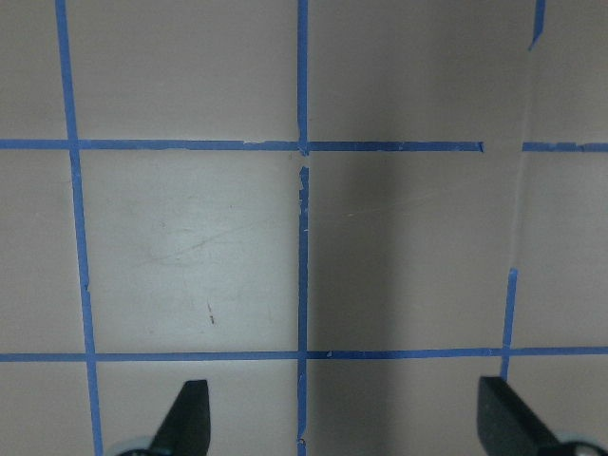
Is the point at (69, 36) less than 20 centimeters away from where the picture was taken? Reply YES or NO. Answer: NO
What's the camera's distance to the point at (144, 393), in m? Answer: 0.509 meters
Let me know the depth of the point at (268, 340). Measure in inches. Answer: 19.8 inches
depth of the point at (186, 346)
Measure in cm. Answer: 50.0 centimeters
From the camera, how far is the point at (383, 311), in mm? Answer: 502 millimeters
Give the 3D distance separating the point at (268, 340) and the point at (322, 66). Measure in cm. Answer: 30.3 centimeters
